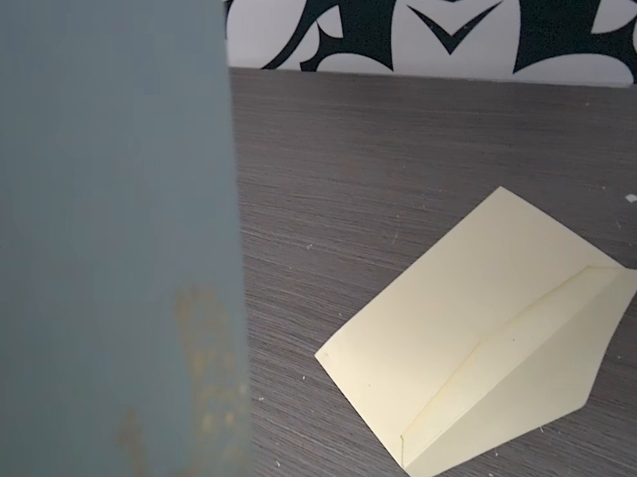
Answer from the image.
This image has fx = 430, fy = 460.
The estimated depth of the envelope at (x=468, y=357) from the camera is 13.2 in.
